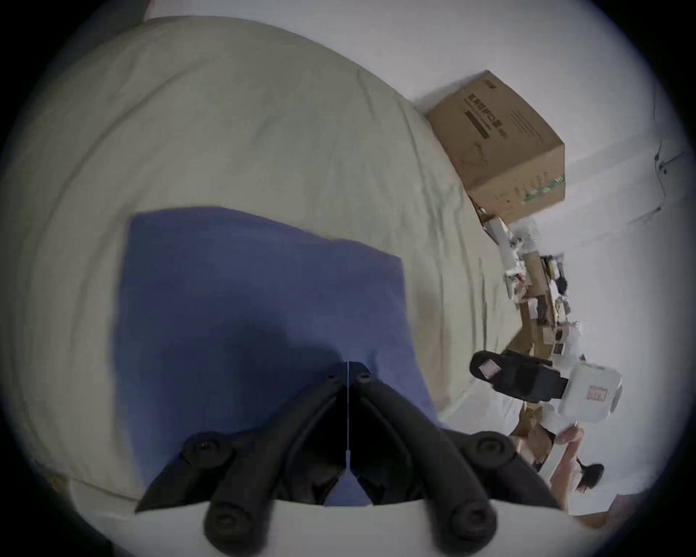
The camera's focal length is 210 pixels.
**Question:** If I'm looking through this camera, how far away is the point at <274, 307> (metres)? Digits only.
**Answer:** 0.136

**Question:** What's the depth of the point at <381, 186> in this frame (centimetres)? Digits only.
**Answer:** 27.5

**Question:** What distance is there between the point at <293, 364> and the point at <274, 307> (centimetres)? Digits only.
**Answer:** 4.3

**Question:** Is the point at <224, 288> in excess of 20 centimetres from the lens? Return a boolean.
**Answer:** false

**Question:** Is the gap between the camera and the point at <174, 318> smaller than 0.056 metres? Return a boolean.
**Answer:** false

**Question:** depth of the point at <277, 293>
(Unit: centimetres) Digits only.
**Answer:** 14.0

